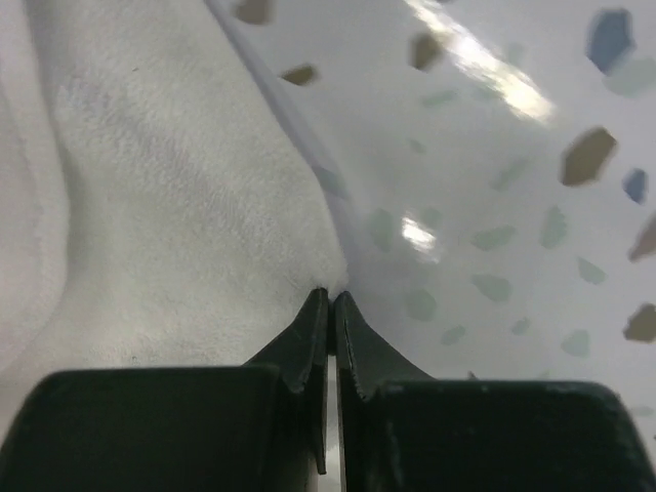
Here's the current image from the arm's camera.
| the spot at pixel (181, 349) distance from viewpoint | 0.16 metres |
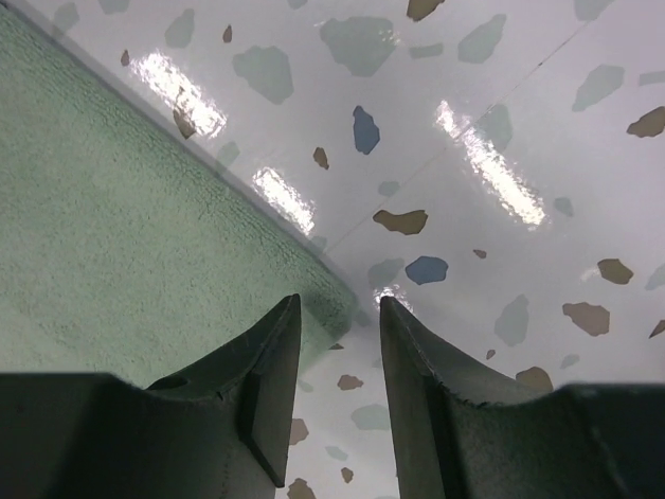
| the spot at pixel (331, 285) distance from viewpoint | 0.17 metres |
